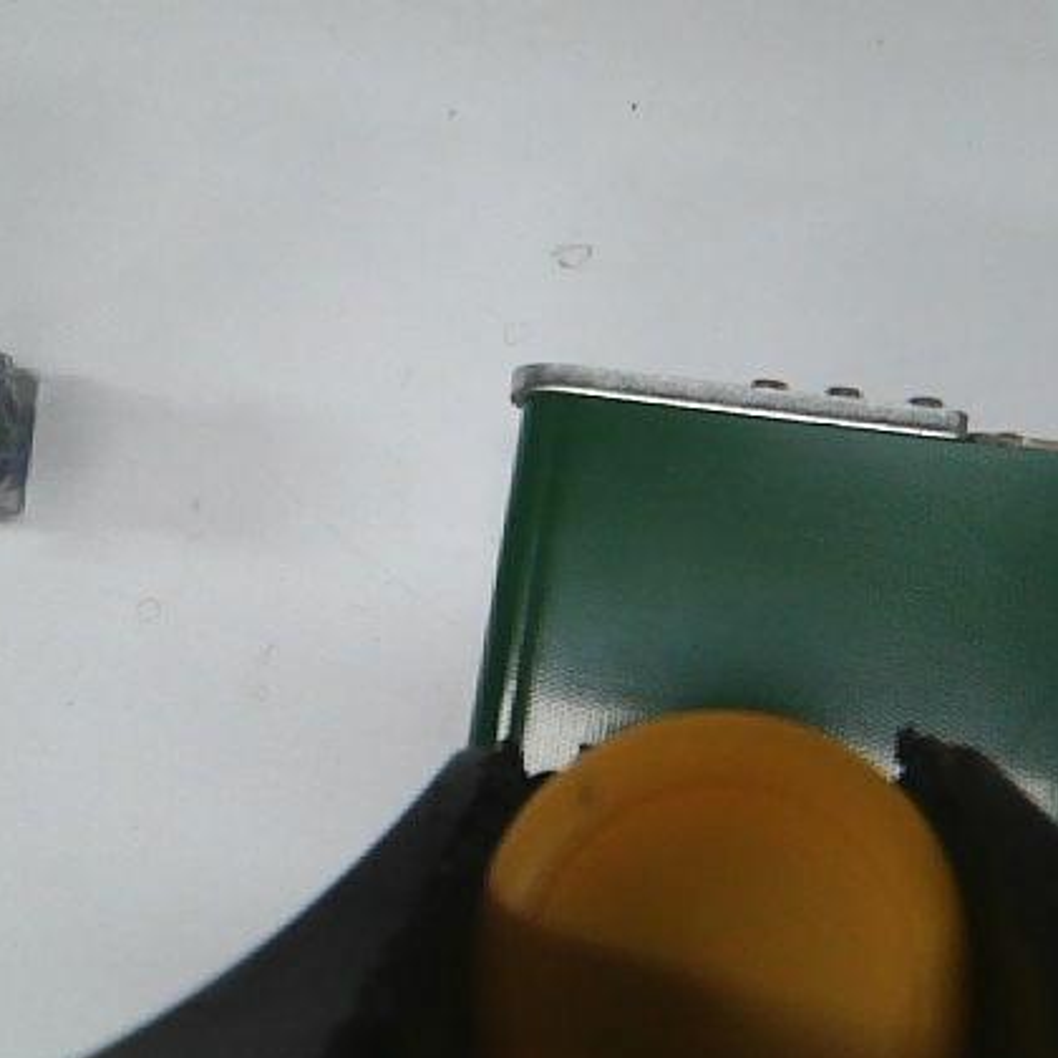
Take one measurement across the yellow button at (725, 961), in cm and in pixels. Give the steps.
Real span ≈ 3.9 cm
Opposite edges: (479, 961), (968, 961)
Apparent span = 968 - 479 = 489 px
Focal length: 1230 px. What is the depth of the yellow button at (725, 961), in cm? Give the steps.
Depth = focal length × real span / apparent span = 1230 × 3.9 / 489 = 9.8 cm
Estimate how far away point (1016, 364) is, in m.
0.288
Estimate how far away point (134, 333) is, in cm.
29.5
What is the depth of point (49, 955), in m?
0.271
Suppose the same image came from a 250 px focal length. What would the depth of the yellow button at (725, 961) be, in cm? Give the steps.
Depth = focal length × real span / apparent span = 250 × 3.9 / 489 = 2.0 cm
